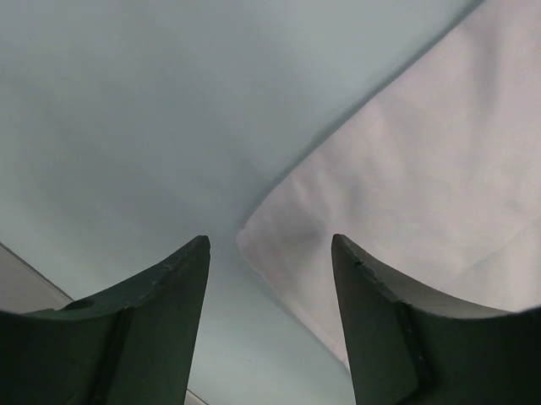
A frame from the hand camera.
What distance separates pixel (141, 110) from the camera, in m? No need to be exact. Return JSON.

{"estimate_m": 0.15}

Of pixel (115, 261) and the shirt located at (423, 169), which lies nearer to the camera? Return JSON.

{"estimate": "shirt located at (423, 169)"}

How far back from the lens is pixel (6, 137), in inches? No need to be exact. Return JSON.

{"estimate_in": 6}

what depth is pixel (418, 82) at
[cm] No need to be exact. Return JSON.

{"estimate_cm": 13}

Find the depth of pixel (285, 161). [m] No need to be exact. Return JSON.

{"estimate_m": 0.15}

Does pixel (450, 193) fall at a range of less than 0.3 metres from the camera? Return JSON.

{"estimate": true}

